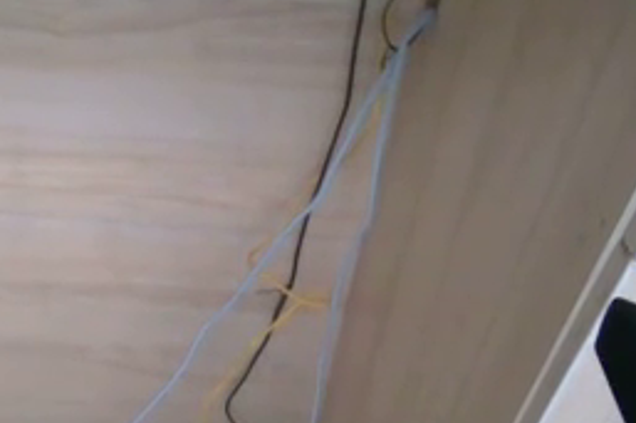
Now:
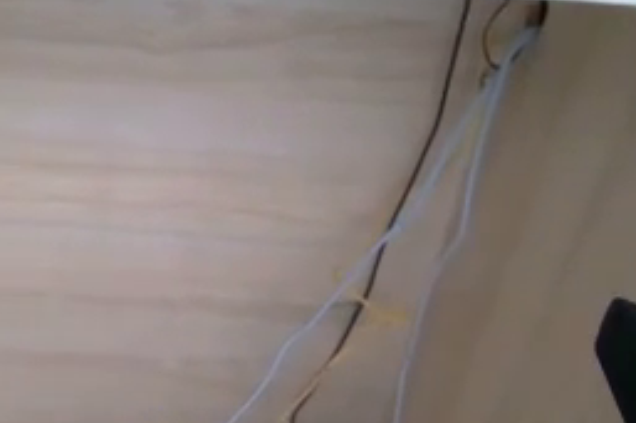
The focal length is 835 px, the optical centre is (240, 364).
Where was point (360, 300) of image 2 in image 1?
[281, 287]
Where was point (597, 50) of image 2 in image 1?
[477, 30]
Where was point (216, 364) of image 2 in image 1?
[147, 352]
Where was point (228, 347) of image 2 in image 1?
[158, 334]
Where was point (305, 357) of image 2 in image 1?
[235, 344]
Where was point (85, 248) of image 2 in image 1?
[7, 234]
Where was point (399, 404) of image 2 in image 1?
[329, 391]
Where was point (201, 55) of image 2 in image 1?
[107, 39]
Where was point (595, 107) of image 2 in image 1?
[473, 87]
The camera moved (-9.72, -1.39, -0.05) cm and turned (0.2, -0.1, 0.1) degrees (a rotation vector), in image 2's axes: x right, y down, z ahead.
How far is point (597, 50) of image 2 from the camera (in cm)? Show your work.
Match in image 1: (477, 30)
Lens distortion: small
With the camera's turn undone = (477, 30) rotated by (-0.2, 0.1, -0.1) degrees = (478, 33)
Disparity in x = 478 − 597 = -119 px
Pixels from centre = 478 − 240 = 238 px
Depth = (focal length × move right − pixels from centre × move ahead) / disparity = (835 × (-9.72) − 238 × (-0.05)) / (-119) = (-8116.2 − (-11.9)) / (-119) = -8104.3 / (-119) = 68.1 cm
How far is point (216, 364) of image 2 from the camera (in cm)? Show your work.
Match in image 1: (147, 352)
Lens distortion: small
With the camera's turn undone = (147, 352) rotated by (-0.2, 0.1, -0.1) degrees = (148, 355)
Disparity in x = 148 − 216 = -68 px
Pixels from centre = 148 − 240 = -92 px
Depth = (focal length × move right − pixels from centre × move ahead) / disparity = (835 × (-9.72) − (-92) × (-0.05)) / (-68) = (-8116.2 − 4.6) / (-68) = -8120.8 / (-68) = 119.4 cm
